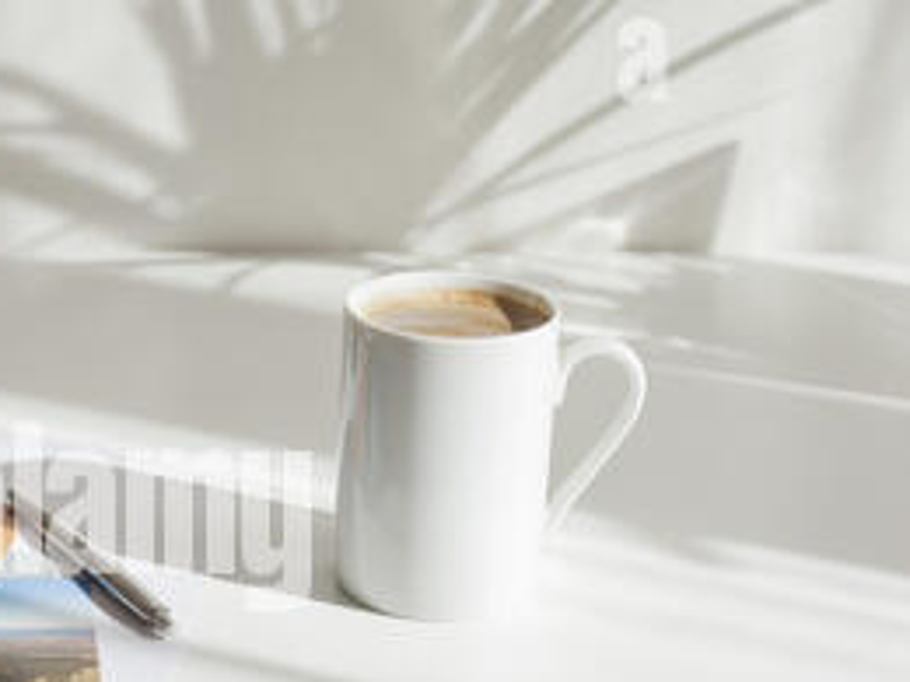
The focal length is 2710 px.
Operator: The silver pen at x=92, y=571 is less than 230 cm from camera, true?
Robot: Yep.
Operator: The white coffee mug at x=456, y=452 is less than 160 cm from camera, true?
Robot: Yep.
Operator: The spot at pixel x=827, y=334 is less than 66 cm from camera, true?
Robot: Nope.
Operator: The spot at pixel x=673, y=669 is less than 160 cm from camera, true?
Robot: Yep.
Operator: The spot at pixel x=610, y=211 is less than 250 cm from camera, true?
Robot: Yep.
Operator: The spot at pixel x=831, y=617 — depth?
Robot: 0.917 m.
